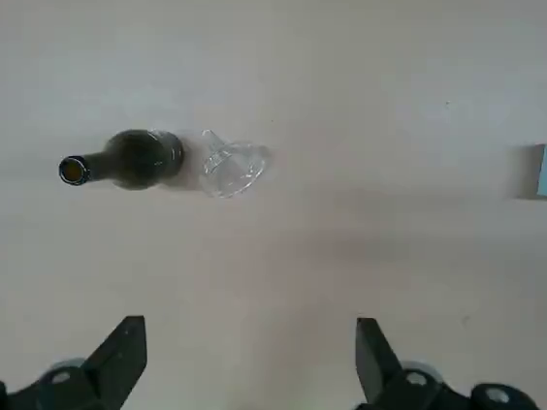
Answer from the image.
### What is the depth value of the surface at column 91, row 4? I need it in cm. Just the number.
60.2

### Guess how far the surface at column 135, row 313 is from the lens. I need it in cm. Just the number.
69.3

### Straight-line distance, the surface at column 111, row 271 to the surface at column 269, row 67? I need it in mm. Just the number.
456

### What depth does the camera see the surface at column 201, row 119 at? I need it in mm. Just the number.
635

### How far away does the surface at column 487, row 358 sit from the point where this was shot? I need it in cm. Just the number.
71.3

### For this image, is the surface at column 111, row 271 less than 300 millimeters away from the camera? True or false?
false

